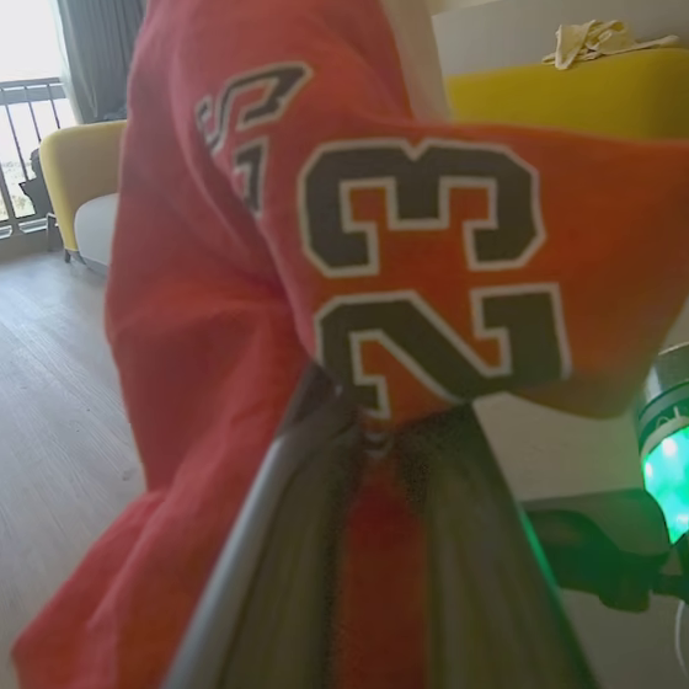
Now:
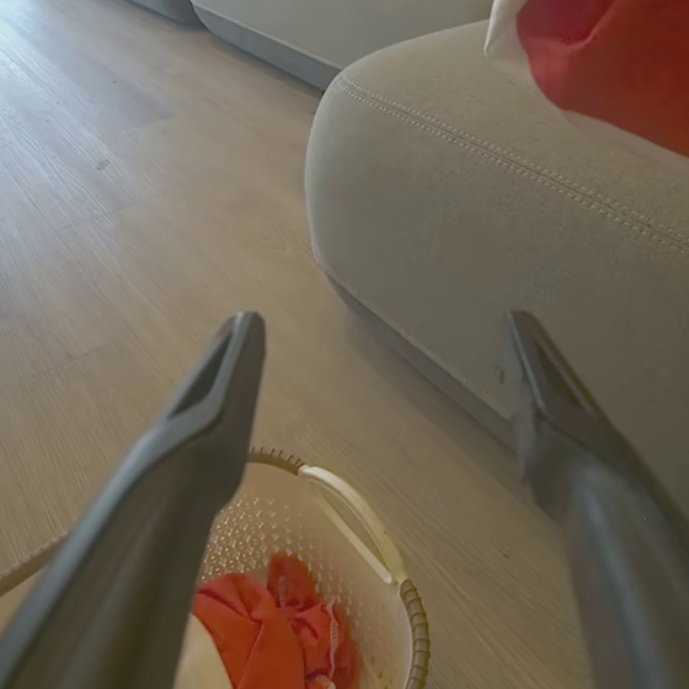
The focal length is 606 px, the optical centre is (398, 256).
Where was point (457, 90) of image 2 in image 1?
hidden
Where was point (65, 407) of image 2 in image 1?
out of view
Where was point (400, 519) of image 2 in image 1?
out of view
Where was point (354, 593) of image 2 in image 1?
out of view
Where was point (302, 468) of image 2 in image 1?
out of view
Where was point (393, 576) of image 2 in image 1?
out of view
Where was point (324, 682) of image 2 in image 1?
out of view
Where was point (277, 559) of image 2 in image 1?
out of view
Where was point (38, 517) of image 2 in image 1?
out of view
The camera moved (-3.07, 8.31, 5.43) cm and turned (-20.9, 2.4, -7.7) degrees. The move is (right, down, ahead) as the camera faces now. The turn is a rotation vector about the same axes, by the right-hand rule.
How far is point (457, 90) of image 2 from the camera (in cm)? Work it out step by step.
Same point in image 1: hidden, so can't triangulate
Depth ~ 53.3 cm
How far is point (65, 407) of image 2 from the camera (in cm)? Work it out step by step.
Same point in image 1: out of view, so can't triangulate
Depth ~ 67.8 cm
